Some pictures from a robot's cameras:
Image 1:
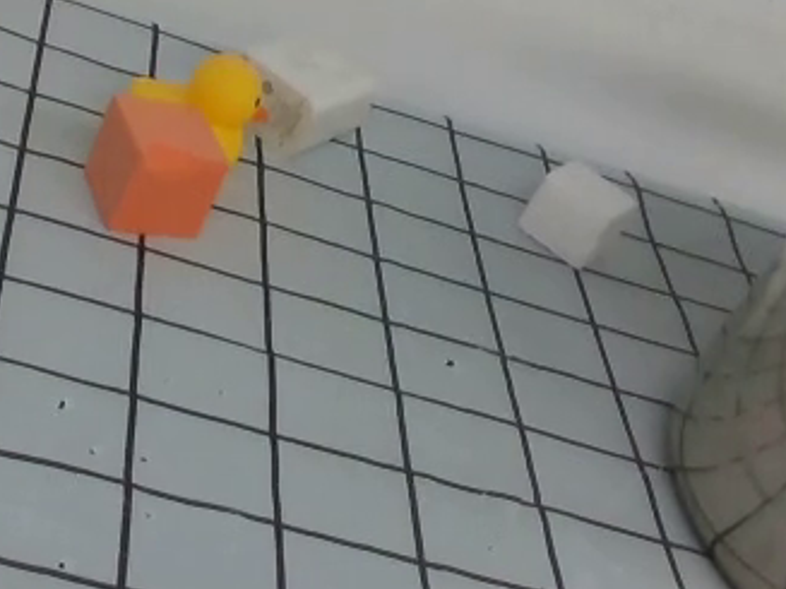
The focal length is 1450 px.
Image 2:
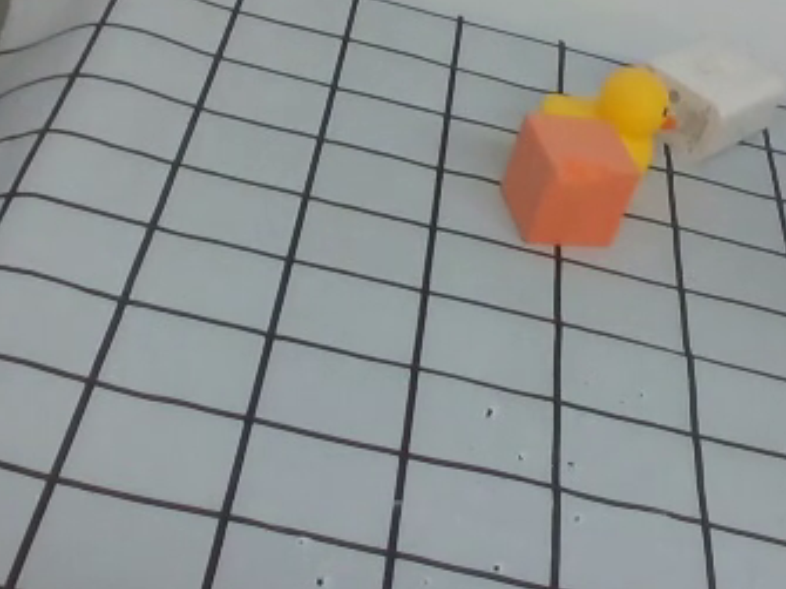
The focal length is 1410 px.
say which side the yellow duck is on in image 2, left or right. Right.
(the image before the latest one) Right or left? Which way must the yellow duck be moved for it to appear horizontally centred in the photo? Right.
